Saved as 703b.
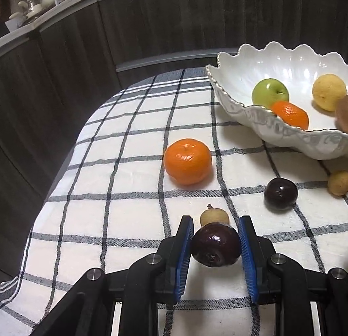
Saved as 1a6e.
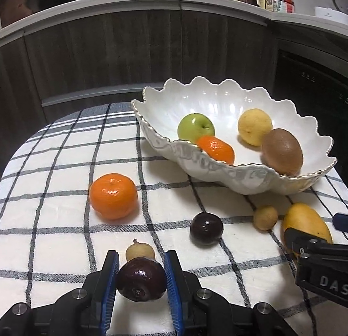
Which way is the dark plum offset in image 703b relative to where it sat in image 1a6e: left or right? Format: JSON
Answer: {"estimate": "right"}
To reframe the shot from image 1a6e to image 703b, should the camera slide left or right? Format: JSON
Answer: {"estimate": "left"}
